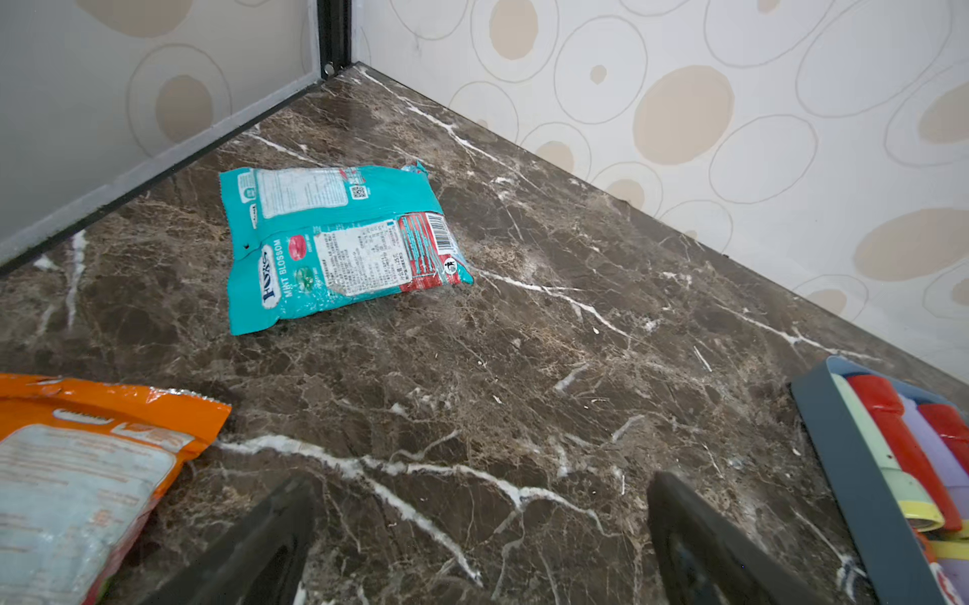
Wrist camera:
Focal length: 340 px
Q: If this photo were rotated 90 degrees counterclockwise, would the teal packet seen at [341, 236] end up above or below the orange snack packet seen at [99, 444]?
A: above
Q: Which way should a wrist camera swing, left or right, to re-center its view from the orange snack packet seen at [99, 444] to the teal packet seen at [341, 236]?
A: right
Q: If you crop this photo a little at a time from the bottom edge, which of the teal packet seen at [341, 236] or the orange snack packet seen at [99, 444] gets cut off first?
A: the orange snack packet
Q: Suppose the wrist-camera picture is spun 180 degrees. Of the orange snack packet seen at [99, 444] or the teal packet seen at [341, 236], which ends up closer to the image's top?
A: the orange snack packet
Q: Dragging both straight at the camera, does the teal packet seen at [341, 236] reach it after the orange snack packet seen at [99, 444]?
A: yes
